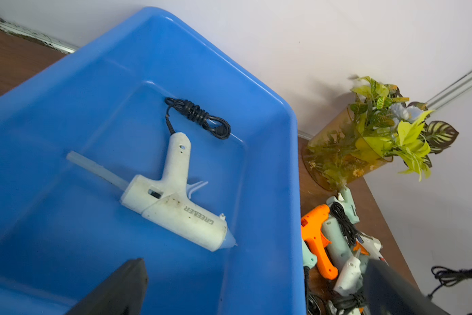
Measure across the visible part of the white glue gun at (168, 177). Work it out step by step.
Actual span ≈ 11.5 cm
Opposite edges: (140, 213), (190, 152)
Span in the image = √((190 − 140)² + (213 − 152)²) = 79 px
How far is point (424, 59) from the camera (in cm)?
57.8
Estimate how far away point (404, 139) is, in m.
0.430
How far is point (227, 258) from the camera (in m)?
0.328
